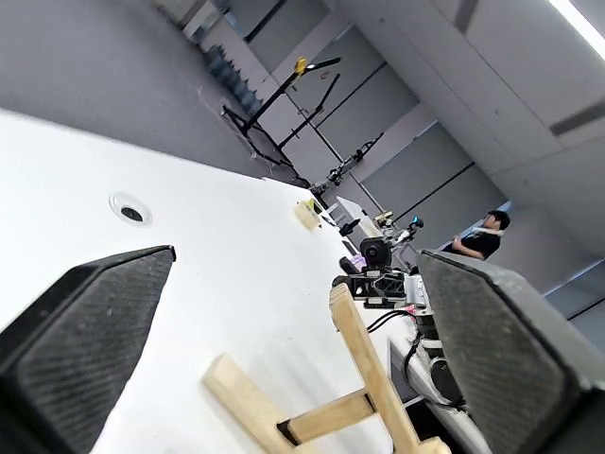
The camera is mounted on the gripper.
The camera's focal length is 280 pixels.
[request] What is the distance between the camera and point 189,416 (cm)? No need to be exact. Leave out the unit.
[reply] 27
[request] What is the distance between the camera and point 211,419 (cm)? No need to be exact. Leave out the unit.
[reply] 29
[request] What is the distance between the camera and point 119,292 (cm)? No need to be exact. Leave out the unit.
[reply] 7
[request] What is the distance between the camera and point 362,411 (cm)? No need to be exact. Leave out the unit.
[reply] 30
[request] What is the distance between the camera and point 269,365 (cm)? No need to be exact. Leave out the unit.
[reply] 42
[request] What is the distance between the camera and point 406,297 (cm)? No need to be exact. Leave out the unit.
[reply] 41
